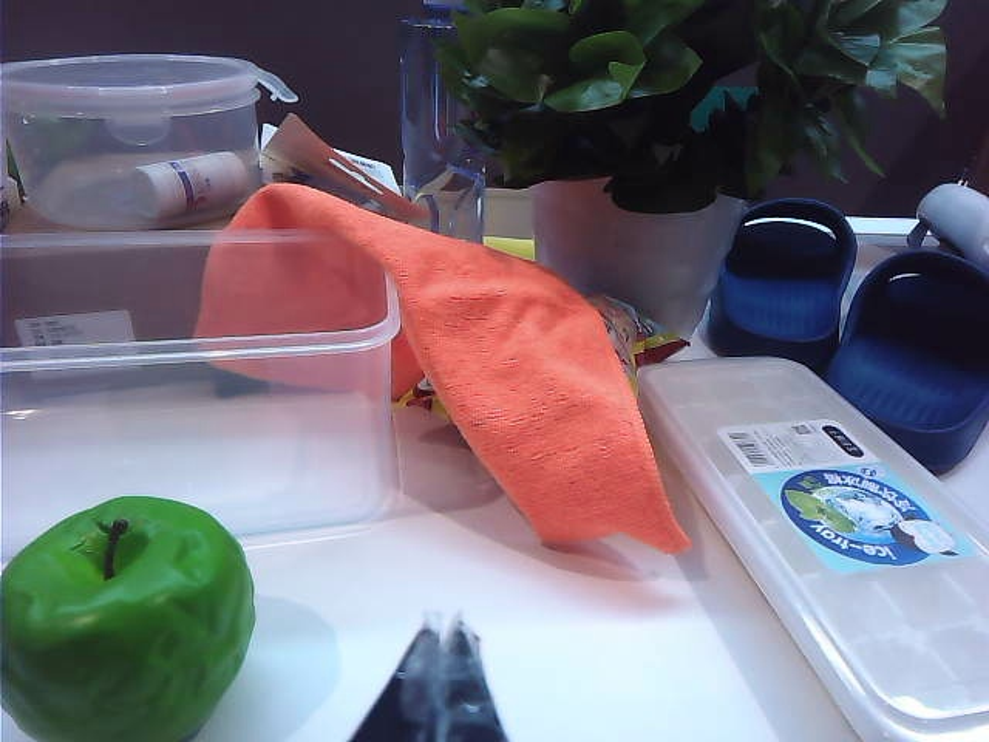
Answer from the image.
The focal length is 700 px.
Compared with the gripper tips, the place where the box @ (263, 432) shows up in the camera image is higher.
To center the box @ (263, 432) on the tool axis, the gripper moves 99 mm to the left and 102 mm down.
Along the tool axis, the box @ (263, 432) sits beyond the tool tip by 182 mm.
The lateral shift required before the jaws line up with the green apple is 104 mm to the left.
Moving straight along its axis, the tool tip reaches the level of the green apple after 78 mm.
